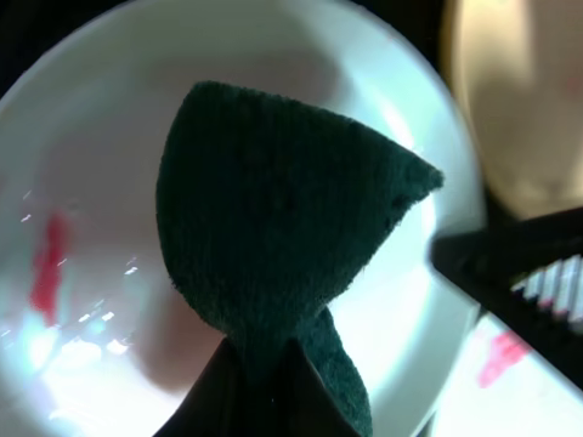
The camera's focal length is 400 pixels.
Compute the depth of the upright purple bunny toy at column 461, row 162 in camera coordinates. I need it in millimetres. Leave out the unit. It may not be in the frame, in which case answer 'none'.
none
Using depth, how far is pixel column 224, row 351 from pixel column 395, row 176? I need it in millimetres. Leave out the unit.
52
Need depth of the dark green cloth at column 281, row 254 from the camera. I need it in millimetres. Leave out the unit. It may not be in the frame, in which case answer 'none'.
80
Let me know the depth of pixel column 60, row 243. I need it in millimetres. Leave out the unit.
119
